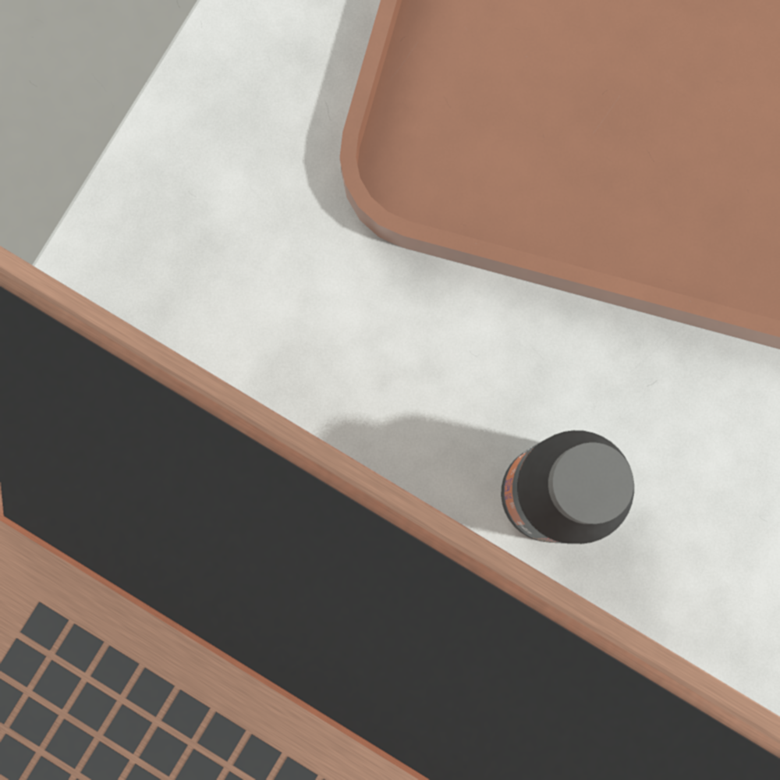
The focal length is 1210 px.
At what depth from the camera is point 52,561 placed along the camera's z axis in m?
0.555

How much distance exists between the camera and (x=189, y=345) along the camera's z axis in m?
0.579

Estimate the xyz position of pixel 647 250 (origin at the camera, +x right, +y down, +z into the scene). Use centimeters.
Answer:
(12.3, -6.7, 58.2)

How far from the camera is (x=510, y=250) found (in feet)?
1.839

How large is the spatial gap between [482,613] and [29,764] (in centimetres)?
26.4

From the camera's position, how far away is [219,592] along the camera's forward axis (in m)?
0.490

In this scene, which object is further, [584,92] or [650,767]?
[584,92]

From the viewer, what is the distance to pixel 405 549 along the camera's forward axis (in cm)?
38.4

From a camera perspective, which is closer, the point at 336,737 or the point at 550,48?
the point at 336,737

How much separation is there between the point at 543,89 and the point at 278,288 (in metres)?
0.162

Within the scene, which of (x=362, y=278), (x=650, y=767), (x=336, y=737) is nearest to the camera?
(x=650, y=767)

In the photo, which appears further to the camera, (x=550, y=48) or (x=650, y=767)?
(x=550, y=48)

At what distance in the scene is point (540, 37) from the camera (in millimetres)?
594

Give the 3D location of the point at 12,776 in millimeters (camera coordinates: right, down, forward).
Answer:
(-169, 173, 543)

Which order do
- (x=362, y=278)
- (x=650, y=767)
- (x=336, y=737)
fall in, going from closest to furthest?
1. (x=650, y=767)
2. (x=336, y=737)
3. (x=362, y=278)

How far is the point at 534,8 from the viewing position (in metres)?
0.596

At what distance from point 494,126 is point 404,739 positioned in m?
0.290

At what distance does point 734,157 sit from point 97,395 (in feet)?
1.115

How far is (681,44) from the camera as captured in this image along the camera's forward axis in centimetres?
59.4

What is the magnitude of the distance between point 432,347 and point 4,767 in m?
0.273

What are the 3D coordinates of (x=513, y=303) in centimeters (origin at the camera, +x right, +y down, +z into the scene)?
(5.9, -4.1, 58.2)

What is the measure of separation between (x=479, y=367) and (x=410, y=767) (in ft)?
0.608

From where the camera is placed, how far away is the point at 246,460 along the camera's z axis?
1.285 ft
